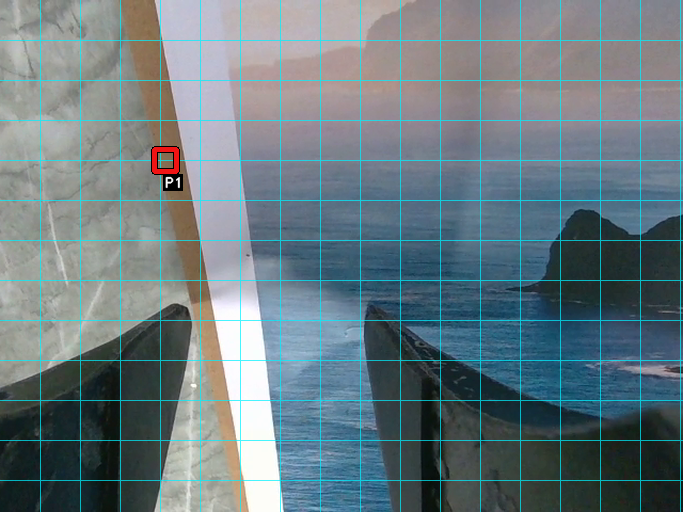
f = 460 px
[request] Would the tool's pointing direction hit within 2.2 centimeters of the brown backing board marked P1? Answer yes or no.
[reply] No.
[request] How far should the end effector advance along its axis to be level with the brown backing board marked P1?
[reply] 2.9 centimeters.
